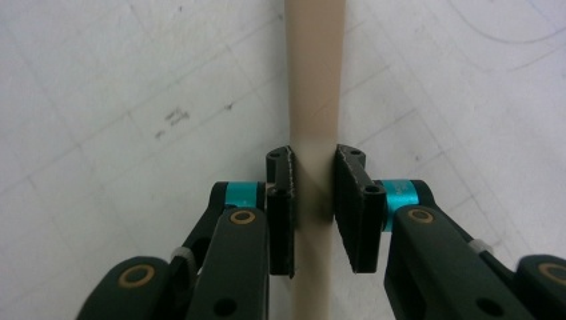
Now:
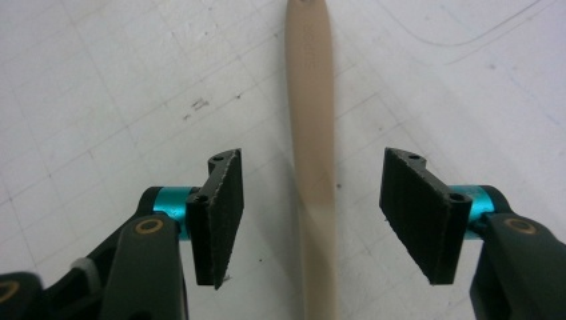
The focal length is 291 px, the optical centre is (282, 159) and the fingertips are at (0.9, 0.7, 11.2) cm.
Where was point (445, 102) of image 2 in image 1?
[503, 123]
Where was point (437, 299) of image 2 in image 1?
out of view
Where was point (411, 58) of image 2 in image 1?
[465, 58]
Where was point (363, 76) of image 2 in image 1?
[399, 83]
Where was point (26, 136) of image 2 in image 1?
out of view
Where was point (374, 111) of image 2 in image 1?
[411, 133]
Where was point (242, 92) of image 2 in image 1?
[234, 101]
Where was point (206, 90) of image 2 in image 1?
[184, 95]
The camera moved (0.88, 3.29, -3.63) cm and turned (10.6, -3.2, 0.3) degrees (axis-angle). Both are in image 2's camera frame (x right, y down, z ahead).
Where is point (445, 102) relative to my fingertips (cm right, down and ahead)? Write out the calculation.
In image 1: (503, 123)
Lens distortion: small
Without the rotation = (503, 123) rotated by (-10.6, 3.2, -0.3) degrees = (528, 175)
Disparity in x = 528 - 445 = 83 px
Pixels from centre = 528 - 282 = 246 px
Depth = (focal length * move right - pixels from centre * move ahead) / disparity = (291 * 0.88 - 246 * (-3.63)) / 83 = (256.08 - (-892.98)) / 83 = 1149.06 / 83 = 13.8 cm
Right of the camera = (x - centre x) * depth / focal length = (445 - 282) * 13.8 / 291 = 7.7 cm
Down from the camera = (y - centre y) * depth / focal length = (102 - 159) * 13.8 / 291 = -2.7 cm
From the fingertips = (right, down, depth) - fingertips = (7.7, -2.7, 13.8) - (0.9, 0.7, 11.2) = (6.8, -3.4, 2.6) cm
Between the fingers? no
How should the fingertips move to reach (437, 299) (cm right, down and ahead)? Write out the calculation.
In image 1: out of view, so can't triangulate
Estimated depth: about 11.8 cm
Right of the camera = (x - centre x) * depth / focal length = (437 - 282) * 11.8 / 291 = 6.3 cm
Down from the camera = (y - centre y) * depth / focal length = (299 - 159) * 11.8 / 291 = 5.7 cm
From the fingertips = (right, down, depth) - fingertips = (6.3, 5.7, 11.8) - (0.9, 0.7, 11.2) = (5.4, 5.0, 0.6) cm
Between the fingers? no
